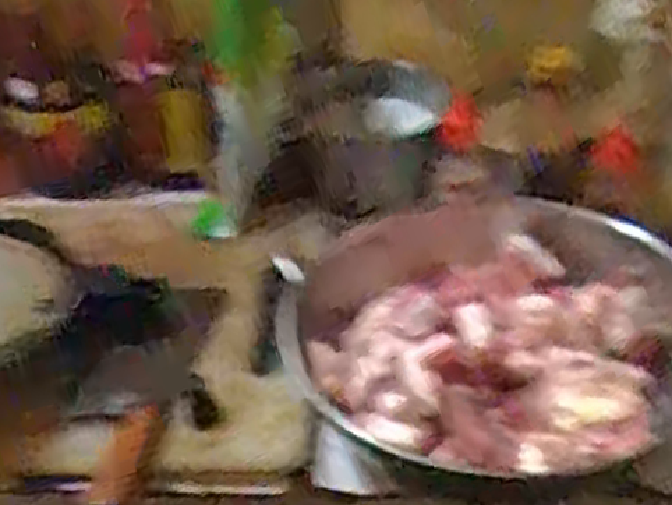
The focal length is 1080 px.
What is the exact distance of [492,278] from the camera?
0.914 metres

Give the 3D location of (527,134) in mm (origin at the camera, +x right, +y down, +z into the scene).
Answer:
(182, -111, 1023)

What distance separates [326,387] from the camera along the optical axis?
87.0 cm

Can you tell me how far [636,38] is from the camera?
3.207 feet

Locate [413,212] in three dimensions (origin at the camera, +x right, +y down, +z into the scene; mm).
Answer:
(67, -34, 939)

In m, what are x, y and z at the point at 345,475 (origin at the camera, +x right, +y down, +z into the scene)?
(0.007, 0.166, 0.796)

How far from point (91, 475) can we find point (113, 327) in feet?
0.595

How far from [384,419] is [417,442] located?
0.101 feet

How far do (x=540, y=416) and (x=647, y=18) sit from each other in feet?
1.286

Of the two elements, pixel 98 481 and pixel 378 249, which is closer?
pixel 98 481

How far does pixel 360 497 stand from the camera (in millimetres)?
801

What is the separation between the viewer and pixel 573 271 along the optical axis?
0.919m

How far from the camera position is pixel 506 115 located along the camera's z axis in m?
1.013

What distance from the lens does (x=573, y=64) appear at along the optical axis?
987 mm

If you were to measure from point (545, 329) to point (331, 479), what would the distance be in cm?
21.0

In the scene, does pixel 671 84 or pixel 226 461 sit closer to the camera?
pixel 226 461

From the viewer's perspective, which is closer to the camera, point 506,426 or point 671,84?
point 506,426

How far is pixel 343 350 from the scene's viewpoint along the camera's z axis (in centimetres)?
88.1

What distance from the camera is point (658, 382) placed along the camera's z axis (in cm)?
84.5

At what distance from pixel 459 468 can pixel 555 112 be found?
377 millimetres

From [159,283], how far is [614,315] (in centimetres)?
39.7
